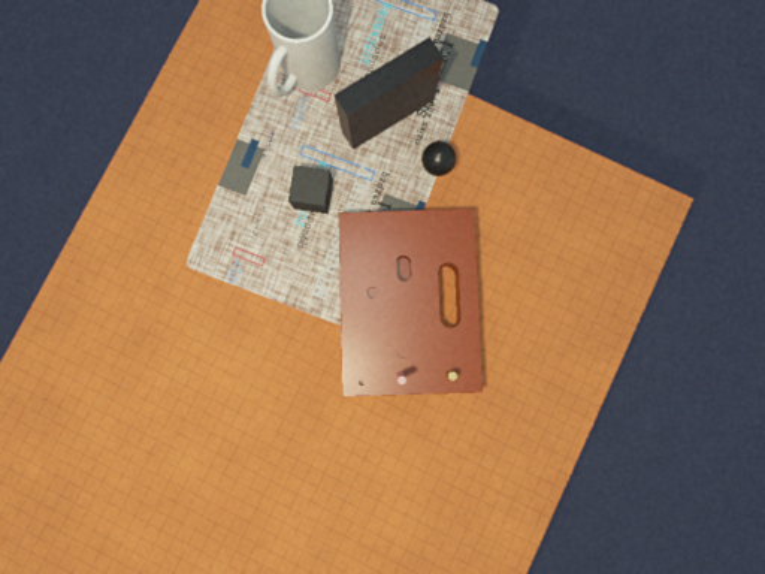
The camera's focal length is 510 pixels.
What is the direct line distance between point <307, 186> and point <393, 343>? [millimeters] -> 195 mm
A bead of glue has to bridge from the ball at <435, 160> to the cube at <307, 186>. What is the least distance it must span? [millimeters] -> 103 mm
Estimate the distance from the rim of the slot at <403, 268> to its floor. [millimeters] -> 20 mm
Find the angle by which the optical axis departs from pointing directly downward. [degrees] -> 5 degrees
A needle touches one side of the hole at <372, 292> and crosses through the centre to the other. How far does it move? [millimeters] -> 13 mm
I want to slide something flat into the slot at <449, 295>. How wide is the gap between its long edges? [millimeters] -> 23 mm
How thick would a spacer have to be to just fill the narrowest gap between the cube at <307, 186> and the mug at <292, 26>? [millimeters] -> 79 mm
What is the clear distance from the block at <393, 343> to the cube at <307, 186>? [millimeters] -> 16 mm
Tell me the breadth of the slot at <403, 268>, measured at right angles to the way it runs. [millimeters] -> 16 mm
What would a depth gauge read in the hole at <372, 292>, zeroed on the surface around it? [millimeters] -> 7 mm
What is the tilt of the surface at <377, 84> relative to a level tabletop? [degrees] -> 0 degrees
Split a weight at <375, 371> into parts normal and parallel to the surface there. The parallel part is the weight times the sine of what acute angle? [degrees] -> 0 degrees
